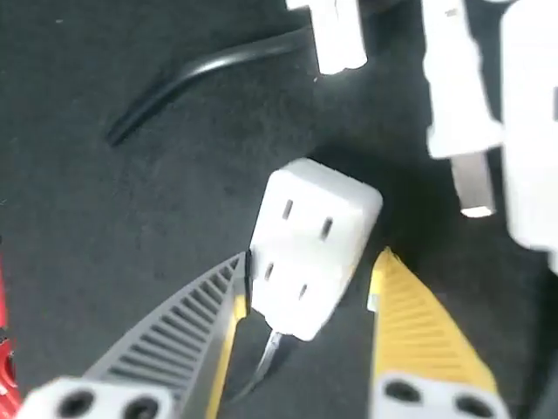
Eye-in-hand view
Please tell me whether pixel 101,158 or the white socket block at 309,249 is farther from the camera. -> pixel 101,158
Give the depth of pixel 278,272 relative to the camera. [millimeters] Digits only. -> 120
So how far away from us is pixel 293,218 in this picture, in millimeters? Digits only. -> 113
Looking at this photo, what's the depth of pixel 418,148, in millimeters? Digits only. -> 104
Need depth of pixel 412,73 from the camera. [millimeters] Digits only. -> 99
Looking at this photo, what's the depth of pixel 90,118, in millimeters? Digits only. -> 161
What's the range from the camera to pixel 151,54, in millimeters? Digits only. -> 137
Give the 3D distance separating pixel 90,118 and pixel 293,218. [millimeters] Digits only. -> 101
